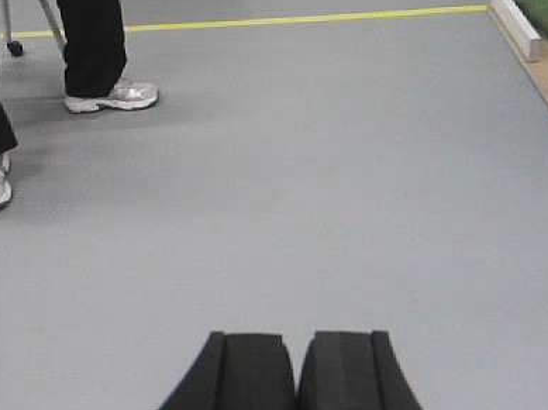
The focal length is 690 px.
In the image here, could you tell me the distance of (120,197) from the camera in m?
1.80

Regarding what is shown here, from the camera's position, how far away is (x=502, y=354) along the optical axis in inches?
49.52

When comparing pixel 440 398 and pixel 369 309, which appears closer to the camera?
pixel 440 398

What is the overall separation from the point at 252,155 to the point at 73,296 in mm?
647

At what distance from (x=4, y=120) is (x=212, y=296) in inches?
30.18

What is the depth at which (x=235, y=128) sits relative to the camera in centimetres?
205.5

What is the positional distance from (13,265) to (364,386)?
5.273 feet

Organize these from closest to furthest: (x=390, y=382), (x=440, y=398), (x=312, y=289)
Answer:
(x=390, y=382) < (x=440, y=398) < (x=312, y=289)

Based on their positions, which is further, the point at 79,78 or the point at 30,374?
the point at 79,78

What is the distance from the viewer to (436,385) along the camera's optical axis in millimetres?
1214

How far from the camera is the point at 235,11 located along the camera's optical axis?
9.503 ft

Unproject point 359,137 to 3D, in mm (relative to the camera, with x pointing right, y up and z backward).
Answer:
(242, 191, -1953)

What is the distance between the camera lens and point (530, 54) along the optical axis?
2208mm

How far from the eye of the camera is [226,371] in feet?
0.45

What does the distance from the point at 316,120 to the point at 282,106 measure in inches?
5.88

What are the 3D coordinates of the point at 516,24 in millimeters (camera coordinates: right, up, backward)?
(822, 613, -2342)

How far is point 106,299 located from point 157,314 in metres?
0.13

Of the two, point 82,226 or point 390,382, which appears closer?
point 390,382

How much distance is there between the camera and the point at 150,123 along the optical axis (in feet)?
7.01

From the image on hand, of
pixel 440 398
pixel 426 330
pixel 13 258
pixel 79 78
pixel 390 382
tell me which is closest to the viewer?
pixel 390 382

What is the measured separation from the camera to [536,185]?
1686 millimetres

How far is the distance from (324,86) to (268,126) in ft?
0.99

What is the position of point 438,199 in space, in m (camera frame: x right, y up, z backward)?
(0.400, 0.014, -1.676)
